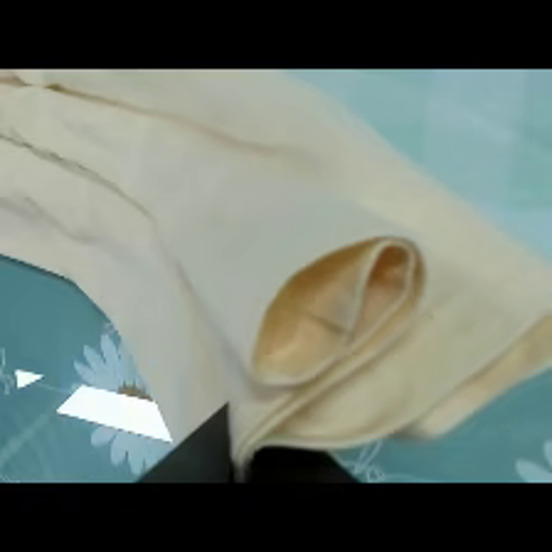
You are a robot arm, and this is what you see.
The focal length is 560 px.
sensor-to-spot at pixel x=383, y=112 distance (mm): 288
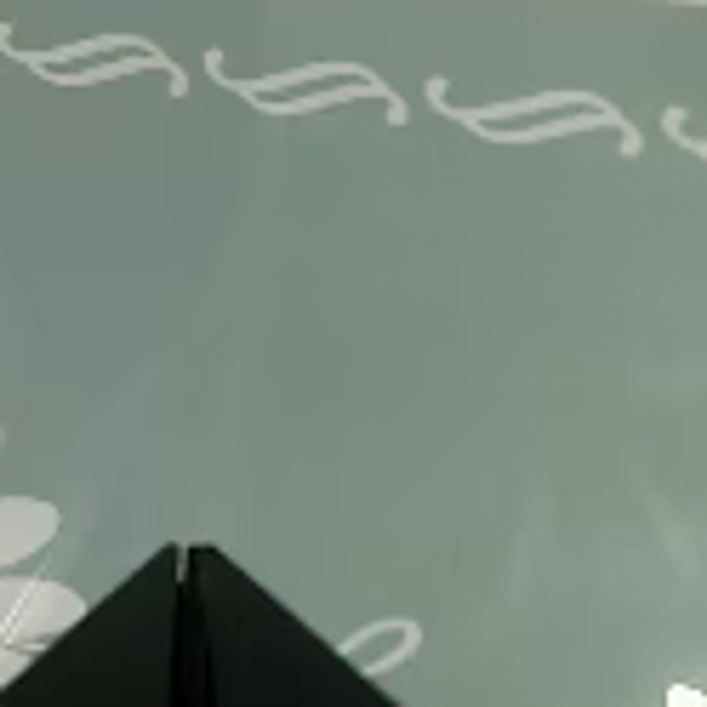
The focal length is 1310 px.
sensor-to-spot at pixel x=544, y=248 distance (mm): 224
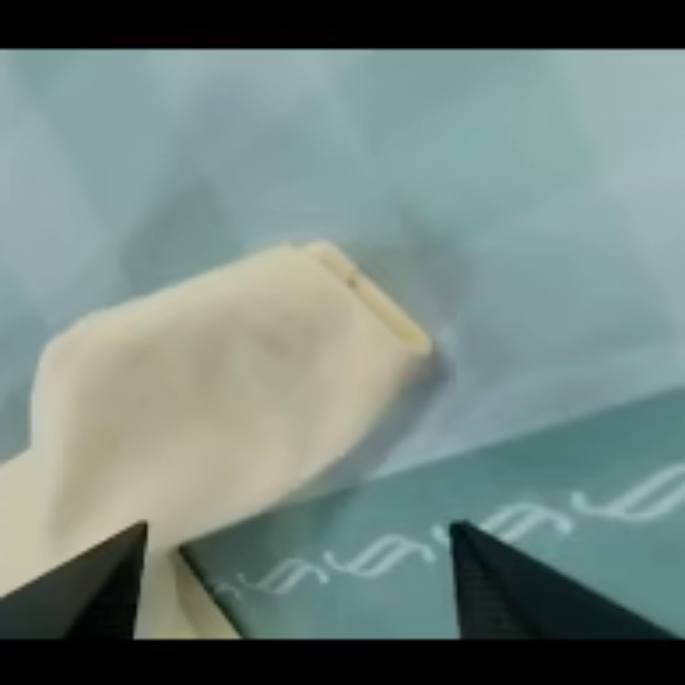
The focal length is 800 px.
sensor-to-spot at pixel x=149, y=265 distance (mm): 222
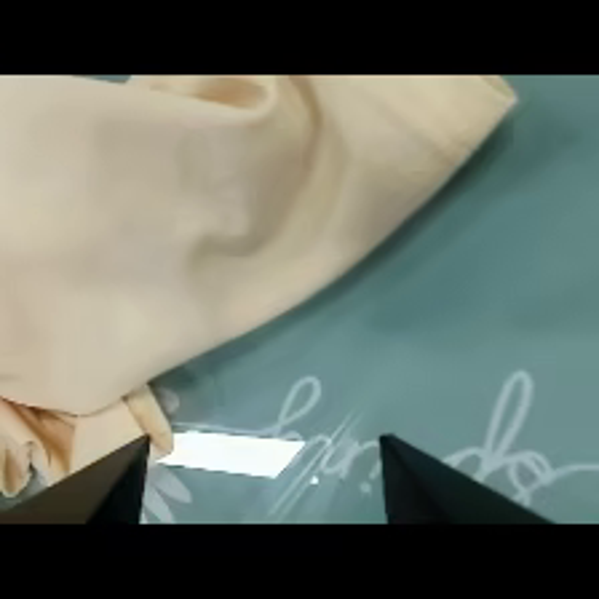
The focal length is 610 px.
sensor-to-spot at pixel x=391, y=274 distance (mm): 185
